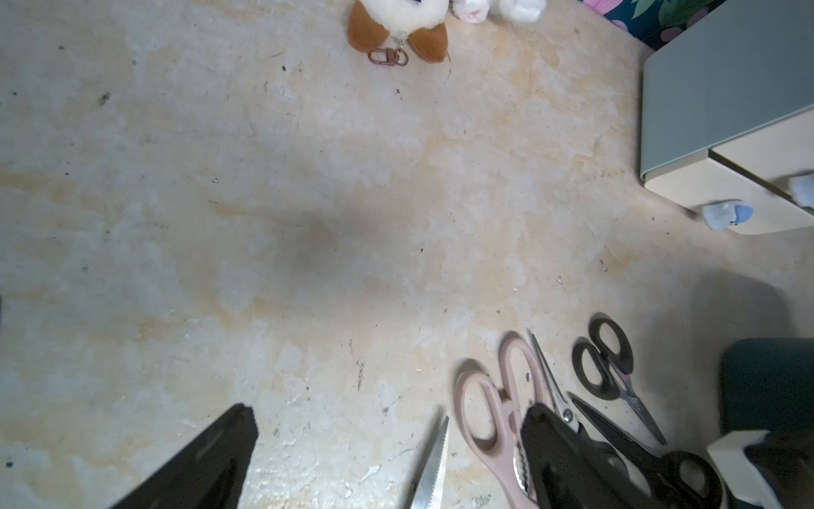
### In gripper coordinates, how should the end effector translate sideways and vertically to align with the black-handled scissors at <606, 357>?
right: 17.4 centimeters, then down: 9.1 centimeters

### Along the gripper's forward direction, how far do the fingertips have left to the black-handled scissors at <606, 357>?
11.2 centimeters

